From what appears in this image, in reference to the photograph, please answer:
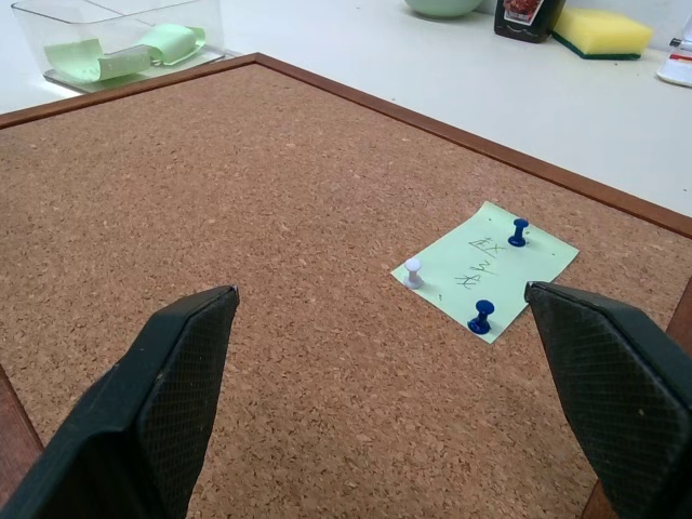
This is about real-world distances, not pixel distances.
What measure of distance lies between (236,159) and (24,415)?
16.7cm

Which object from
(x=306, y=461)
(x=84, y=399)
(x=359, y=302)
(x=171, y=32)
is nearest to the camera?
(x=84, y=399)

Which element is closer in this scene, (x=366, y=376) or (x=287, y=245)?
(x=366, y=376)

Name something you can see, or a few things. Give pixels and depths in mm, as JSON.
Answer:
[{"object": "pale green note", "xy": [487, 269], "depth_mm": 188}]

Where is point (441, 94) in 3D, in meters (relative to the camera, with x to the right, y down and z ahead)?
(0.086, -0.141, 0.360)

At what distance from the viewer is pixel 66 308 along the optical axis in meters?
0.163

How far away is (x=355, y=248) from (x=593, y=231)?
0.124 meters

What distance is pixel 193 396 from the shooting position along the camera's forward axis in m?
0.073

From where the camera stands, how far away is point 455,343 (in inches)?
6.22

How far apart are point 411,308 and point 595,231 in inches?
4.56

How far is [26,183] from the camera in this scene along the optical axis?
0.745 ft

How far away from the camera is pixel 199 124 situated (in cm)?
28.6

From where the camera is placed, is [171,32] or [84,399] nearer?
[84,399]

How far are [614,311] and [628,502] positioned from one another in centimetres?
3.1

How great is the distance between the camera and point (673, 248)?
0.679ft

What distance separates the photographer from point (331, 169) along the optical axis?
248mm

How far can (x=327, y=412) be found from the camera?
5.32 inches

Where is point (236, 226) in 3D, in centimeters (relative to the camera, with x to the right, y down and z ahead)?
(-5.1, -1.6, 20.5)
